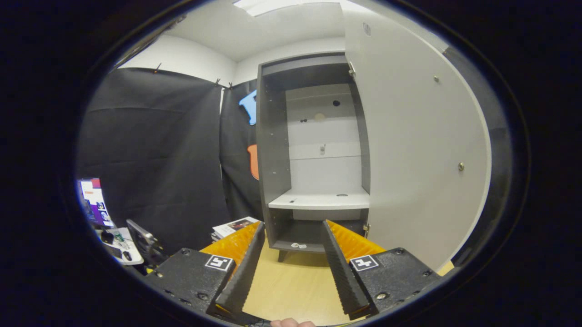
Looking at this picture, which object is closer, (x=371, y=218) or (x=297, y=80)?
(x=371, y=218)

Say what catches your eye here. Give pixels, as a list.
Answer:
- cabinet door (418,159)

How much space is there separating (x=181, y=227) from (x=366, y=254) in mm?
1223

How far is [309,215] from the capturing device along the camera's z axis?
2.433ft

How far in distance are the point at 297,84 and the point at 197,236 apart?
136.0cm

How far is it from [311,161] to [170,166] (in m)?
0.978

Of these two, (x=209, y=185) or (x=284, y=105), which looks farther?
(x=209, y=185)

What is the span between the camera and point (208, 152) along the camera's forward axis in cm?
104.4

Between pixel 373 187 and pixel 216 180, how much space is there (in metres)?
1.109

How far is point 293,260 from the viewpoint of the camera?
54.0cm

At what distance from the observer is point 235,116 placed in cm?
111.9

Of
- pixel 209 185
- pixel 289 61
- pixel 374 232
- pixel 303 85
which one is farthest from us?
pixel 209 185

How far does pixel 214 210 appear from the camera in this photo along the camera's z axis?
1.032 m

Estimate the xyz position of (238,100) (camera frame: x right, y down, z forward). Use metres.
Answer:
(-0.475, -0.669, 1.120)

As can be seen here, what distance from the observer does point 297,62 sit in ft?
1.457

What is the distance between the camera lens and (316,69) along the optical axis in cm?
46.4

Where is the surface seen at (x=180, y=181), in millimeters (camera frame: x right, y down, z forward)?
(-816, 122, 839)

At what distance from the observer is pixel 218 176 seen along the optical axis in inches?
43.08
